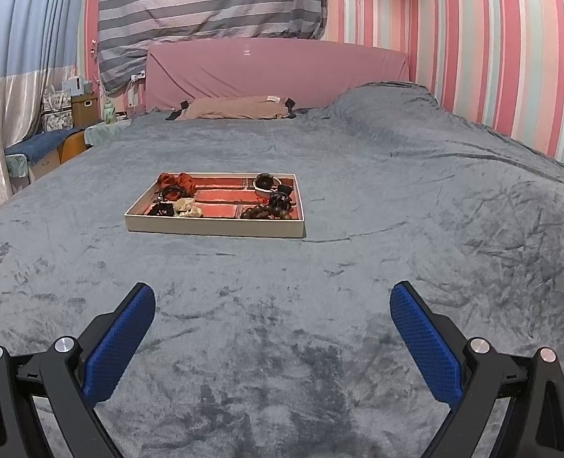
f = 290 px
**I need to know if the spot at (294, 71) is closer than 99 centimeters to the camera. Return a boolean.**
false

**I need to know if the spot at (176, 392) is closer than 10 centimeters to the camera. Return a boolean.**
false

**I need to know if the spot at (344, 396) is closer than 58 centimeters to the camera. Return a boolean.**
true

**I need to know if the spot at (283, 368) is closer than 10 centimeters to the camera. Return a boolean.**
false

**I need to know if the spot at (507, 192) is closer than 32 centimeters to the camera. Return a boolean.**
false

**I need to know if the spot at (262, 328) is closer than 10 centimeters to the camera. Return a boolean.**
false

